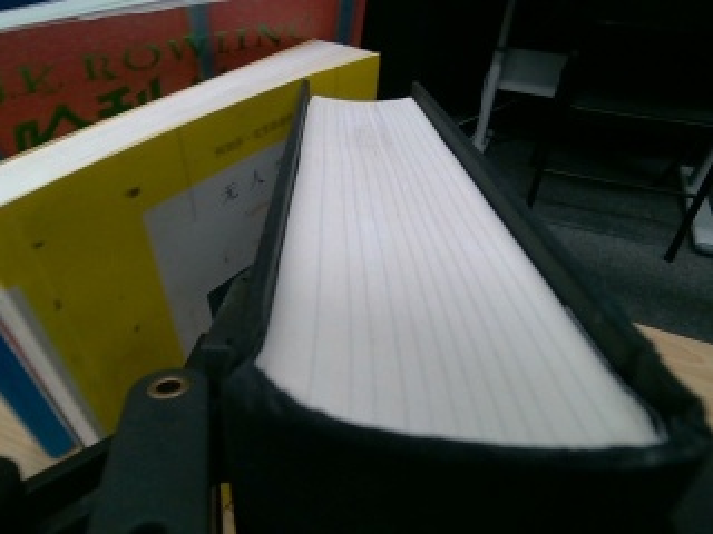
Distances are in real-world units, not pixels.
How far is the point at x=582, y=221 from the point at x=631, y=159?
I'd say 50.8 centimeters.
How far does the point at x=582, y=221 lie from the point of view of this shot?
About 164.3 centimeters from the camera.
What's the depth to the point at x=188, y=270?
Depth: 15.9 centimeters.
What's the camera's distance to the point at x=172, y=381?
About 7.1 centimeters from the camera.
Work out whether the point at x=248, y=85 or the point at x=631, y=159 is the more distant one.
I'd go with the point at x=631, y=159.
Tell me if the point at x=658, y=343 is beyond 80 centimeters from the camera. (Y/N)
N
